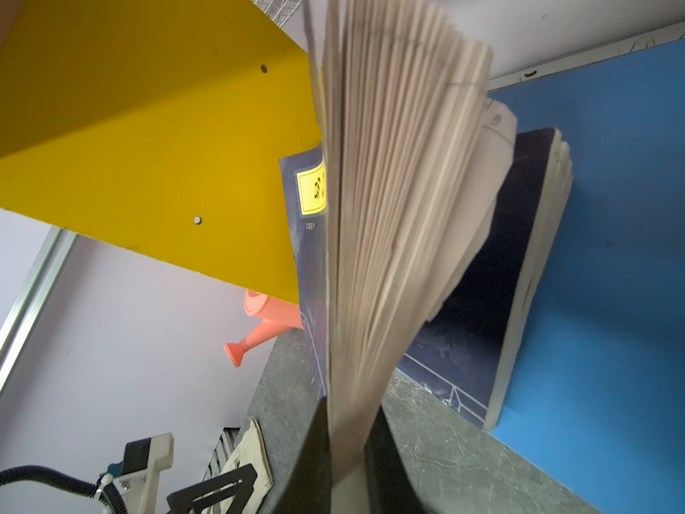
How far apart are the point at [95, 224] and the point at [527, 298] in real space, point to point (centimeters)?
approximately 26.4 cm
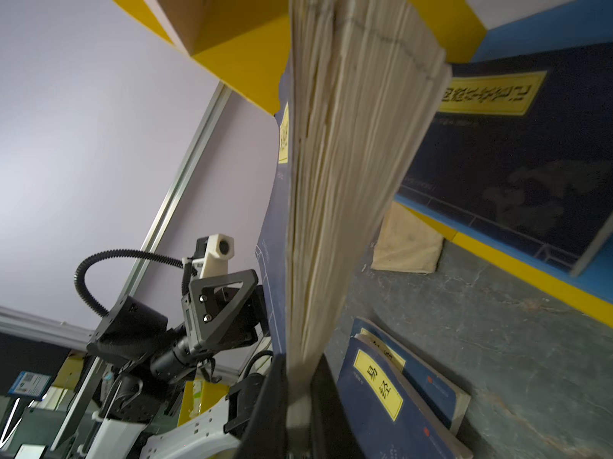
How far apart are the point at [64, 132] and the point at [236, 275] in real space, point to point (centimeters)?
approximately 52.6 cm
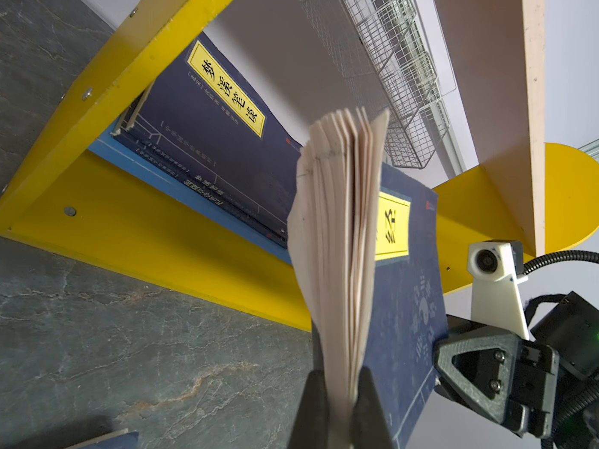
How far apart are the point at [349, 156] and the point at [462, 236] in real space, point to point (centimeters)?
approximately 49.8 cm
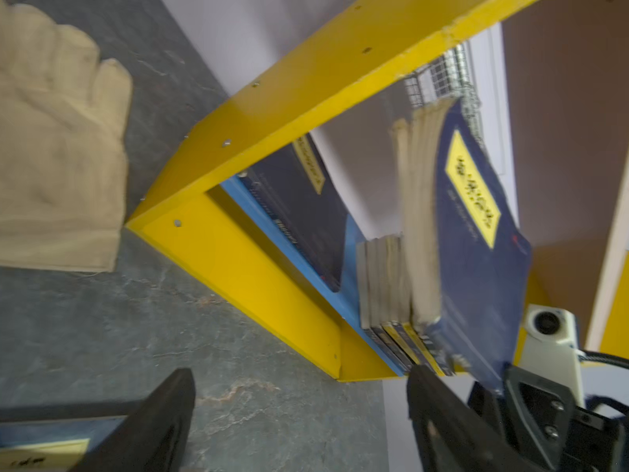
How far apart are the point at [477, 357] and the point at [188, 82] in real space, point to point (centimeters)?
approximately 50.0 cm
